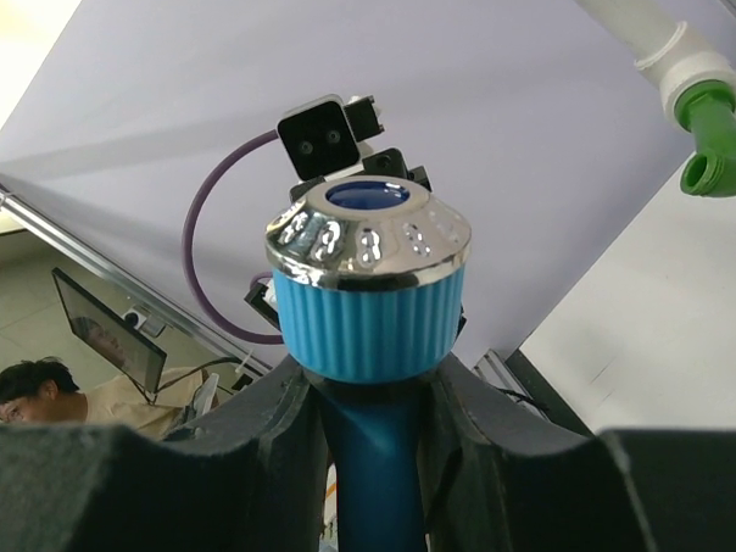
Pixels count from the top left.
The z-distance from the camera to the surface at (x=734, y=395) is 45.3 cm.
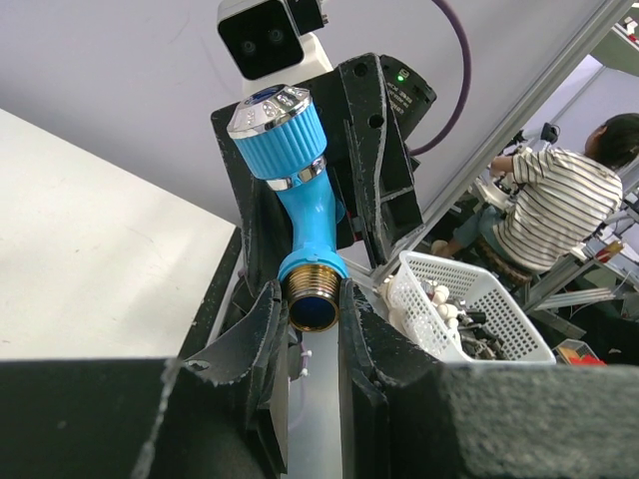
The z-distance from the camera to the surface at (x=469, y=146) is 70.4 cm.
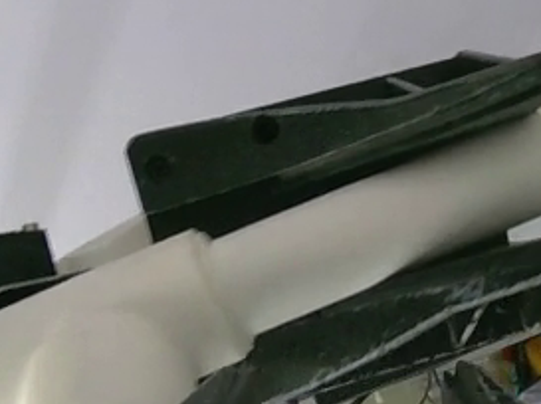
The z-distance from the camera to the surface at (x=462, y=335) is 21.5 cm.
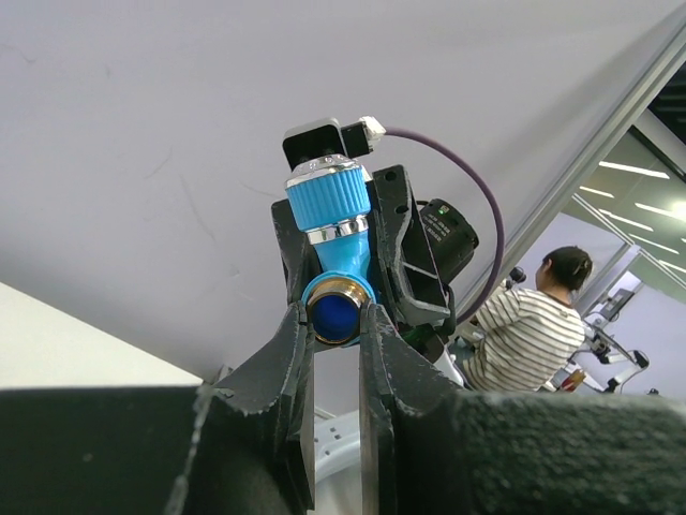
The z-distance from the camera to the surface at (x=344, y=193) is 18.0 cm.
